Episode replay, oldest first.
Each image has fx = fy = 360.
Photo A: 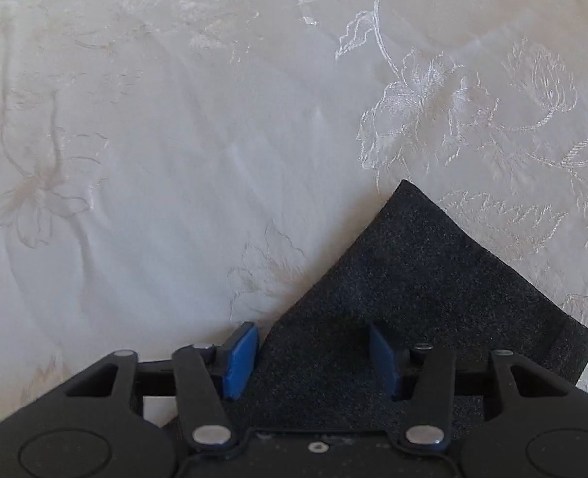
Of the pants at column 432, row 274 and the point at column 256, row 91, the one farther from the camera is the point at column 256, row 91.
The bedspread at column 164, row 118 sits 176 millimetres from the camera.
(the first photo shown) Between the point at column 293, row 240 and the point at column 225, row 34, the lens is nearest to the point at column 293, row 240.
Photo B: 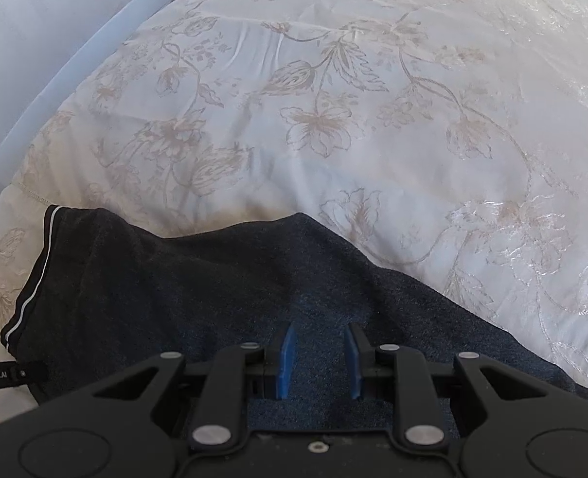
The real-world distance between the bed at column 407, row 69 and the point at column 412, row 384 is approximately 335 millimetres.
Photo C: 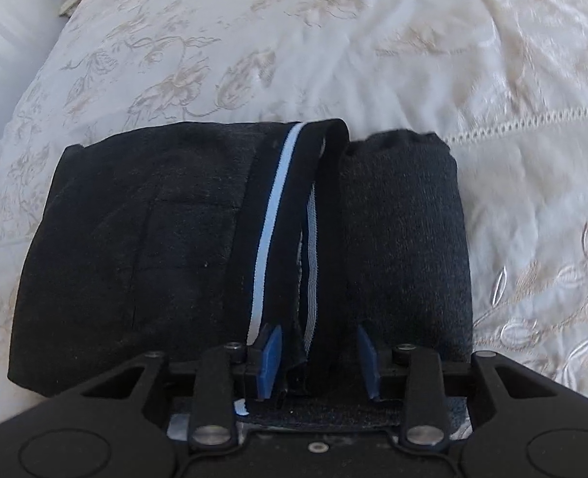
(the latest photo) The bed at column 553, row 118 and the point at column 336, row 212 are 152 millimetres apart.
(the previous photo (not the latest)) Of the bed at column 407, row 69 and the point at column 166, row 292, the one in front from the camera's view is the point at column 166, row 292.
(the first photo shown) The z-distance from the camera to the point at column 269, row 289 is 151 millimetres.
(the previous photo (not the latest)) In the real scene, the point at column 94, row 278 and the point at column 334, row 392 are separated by 204 millimetres, point to point.
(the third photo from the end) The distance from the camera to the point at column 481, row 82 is 191 millimetres.
